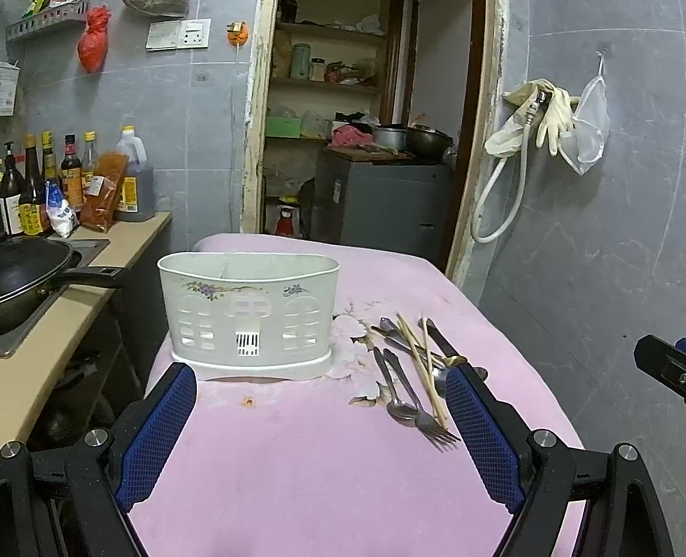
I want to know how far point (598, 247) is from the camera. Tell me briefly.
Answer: Approximately 69 cm.
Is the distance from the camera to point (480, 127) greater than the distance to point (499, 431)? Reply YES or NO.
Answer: YES
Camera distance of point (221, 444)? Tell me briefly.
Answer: Depth: 27 cm.
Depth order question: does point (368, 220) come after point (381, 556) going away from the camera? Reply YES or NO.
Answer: YES
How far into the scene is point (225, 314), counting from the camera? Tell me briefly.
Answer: Depth: 32 cm.
